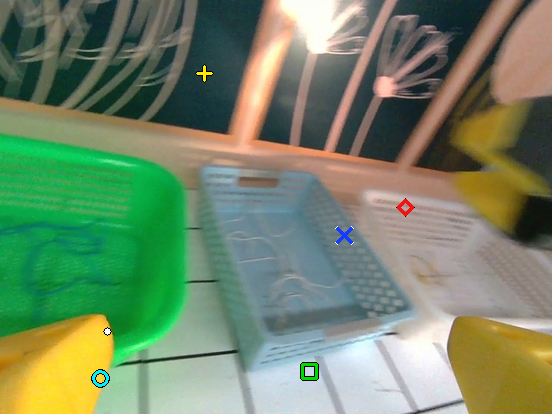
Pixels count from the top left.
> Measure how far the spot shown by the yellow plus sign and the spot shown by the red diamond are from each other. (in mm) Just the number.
403
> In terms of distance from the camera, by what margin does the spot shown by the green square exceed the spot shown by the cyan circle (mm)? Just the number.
303
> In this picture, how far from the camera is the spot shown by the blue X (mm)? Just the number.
517
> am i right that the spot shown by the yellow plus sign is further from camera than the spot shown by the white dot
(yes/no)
Yes
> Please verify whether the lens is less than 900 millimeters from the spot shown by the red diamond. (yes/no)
Yes
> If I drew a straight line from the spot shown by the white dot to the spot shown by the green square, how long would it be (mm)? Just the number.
347
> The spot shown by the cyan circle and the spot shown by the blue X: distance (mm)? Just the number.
454
